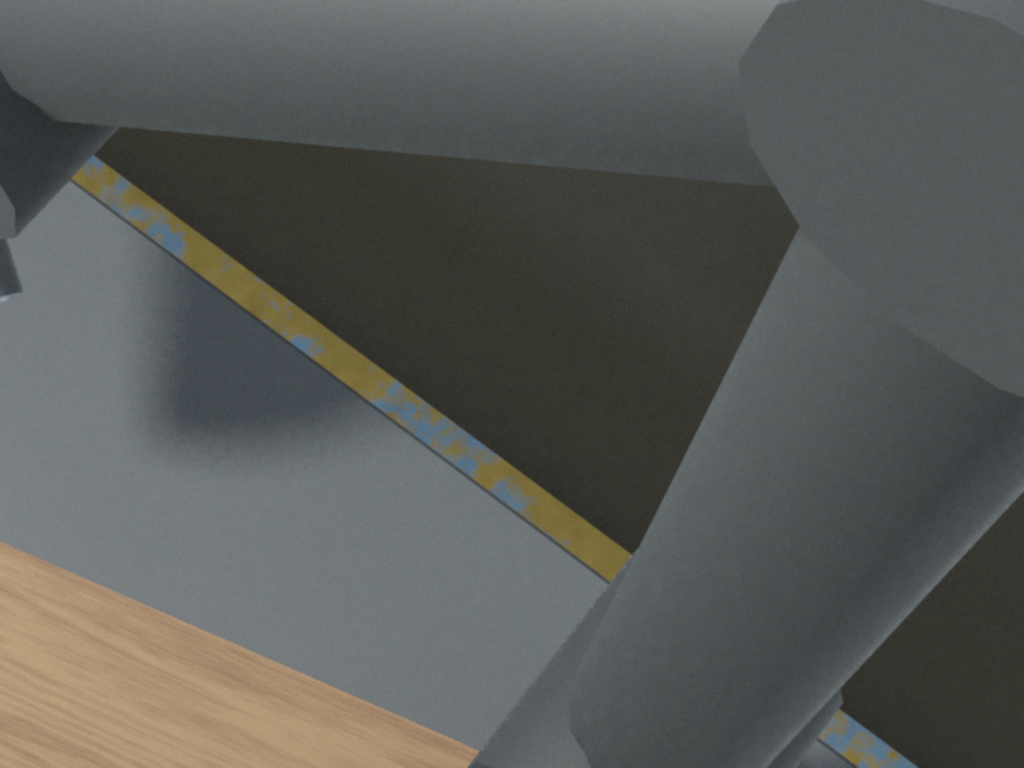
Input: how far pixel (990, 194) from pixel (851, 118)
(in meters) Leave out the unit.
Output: 0.021
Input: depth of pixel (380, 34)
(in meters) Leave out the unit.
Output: 0.414
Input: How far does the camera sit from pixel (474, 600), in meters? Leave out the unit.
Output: 0.942
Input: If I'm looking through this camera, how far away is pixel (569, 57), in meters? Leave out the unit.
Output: 0.380
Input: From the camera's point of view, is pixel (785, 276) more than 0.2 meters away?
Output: yes
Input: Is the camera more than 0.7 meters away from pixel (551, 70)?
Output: no
